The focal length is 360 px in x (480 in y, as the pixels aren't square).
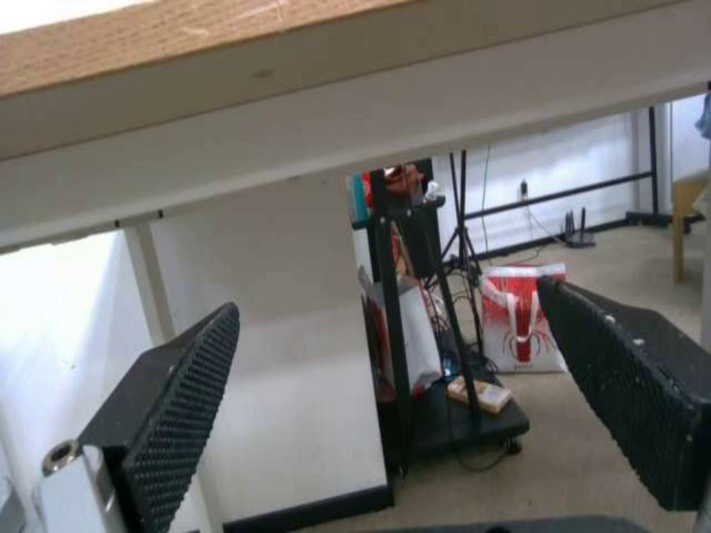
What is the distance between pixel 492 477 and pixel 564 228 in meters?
2.52

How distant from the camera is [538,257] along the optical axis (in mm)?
2712

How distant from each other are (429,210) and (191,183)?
80.4 centimetres

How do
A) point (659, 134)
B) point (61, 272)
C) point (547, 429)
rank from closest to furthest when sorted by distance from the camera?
point (61, 272)
point (547, 429)
point (659, 134)

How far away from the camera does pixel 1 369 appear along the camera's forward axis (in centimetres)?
85.4

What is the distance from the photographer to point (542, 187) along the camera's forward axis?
2.95 metres

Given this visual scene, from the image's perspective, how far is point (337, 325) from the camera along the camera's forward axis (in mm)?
884

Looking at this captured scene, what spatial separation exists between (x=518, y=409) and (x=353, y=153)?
0.99m

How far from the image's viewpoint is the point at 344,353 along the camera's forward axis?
895 millimetres

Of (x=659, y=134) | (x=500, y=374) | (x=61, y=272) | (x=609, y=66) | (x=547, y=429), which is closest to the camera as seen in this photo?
(x=609, y=66)

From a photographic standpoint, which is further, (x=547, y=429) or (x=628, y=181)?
(x=628, y=181)

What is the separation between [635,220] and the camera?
116.91 inches

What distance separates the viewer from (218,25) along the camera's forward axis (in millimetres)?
174

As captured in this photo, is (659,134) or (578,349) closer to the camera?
(578,349)

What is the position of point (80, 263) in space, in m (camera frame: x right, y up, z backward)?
(-0.643, 0.018, -0.830)

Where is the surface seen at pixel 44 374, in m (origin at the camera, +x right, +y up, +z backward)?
(-0.756, -0.183, -0.864)

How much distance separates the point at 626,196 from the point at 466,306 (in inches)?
77.39

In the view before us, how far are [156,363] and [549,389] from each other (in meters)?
1.42

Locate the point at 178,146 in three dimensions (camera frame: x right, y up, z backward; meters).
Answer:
(-0.138, 0.074, -0.278)

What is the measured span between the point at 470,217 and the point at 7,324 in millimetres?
2621

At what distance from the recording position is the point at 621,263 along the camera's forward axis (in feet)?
7.35

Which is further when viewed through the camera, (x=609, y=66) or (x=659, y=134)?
(x=659, y=134)

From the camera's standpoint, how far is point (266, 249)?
846 mm
